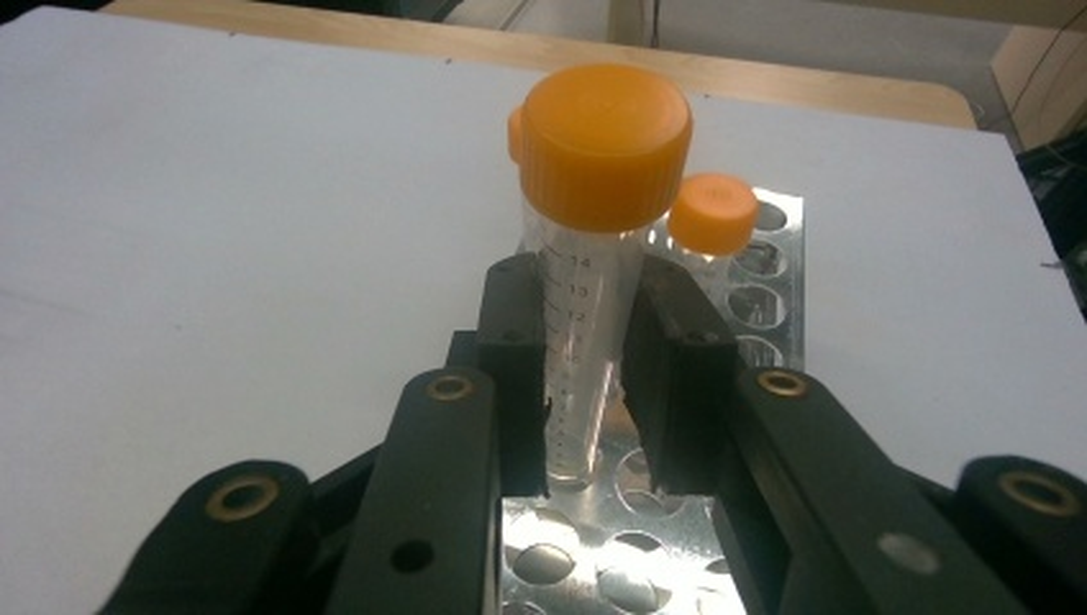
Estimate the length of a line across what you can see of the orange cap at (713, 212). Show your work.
True span ≈ 2.1 cm
Opposite edges: (700, 253), (726, 175)
Apparent span = √((726 - 700)² + (253 - 175)²) = 82 px
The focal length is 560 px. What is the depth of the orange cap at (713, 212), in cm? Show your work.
Distance from the camera = focal length × true span / apparent span = 560 × 2.1 / 82 = 14.3 cm
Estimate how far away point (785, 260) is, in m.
0.199
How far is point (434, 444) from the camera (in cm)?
6.3
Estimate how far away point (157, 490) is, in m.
0.221
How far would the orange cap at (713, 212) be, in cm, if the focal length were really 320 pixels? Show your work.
Distance from the camera = focal length × true span / apparent span = 320 × 2.1 / 82 = 8.2 cm
